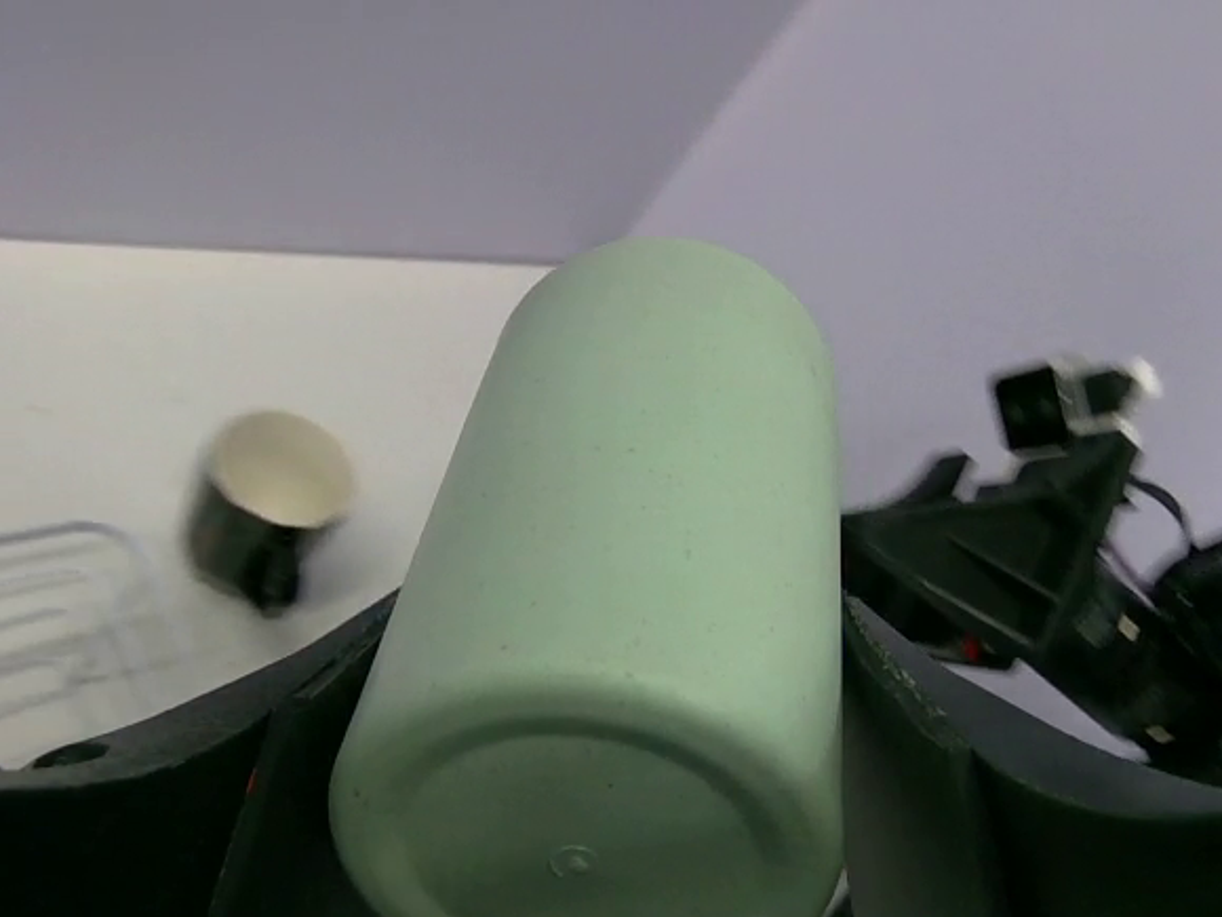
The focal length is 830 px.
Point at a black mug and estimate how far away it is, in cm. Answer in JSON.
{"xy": [274, 490], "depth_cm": 47.0}
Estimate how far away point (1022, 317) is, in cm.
76.2
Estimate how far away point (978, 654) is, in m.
0.329
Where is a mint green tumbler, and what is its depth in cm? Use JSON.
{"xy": [584, 800], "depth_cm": 9.0}
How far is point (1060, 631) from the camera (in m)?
0.303
